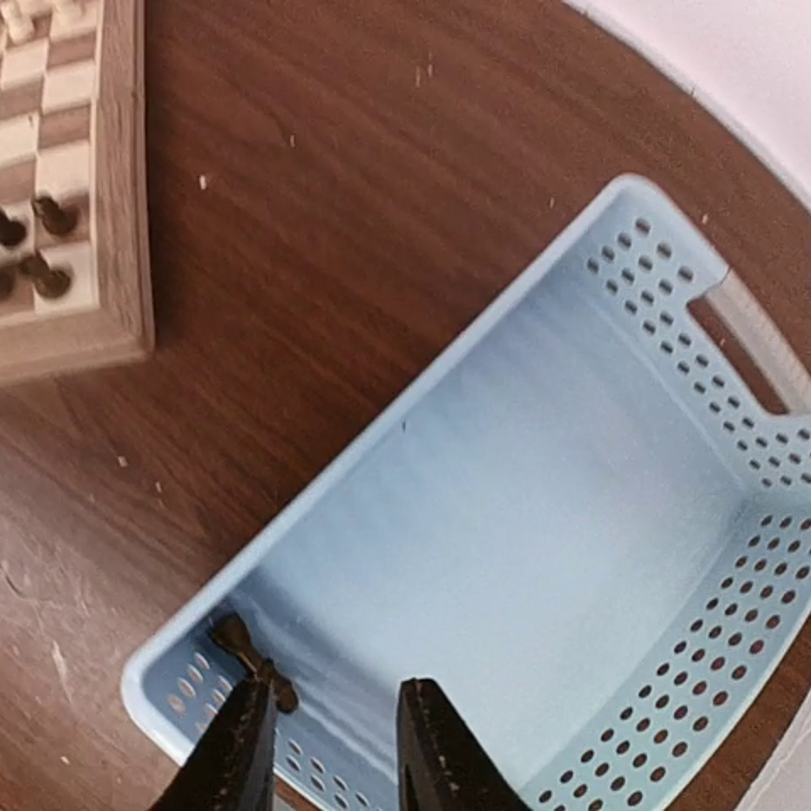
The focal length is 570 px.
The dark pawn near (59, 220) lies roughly 248 millimeters from the fingertips.
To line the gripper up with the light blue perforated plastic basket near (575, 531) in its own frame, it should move 125 millimeters right and 82 millimeters down.
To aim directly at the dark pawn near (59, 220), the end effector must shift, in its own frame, up.
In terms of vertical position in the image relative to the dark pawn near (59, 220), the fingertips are further down.
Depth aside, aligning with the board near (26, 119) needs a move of 168 millimeters left and 125 millimeters up.
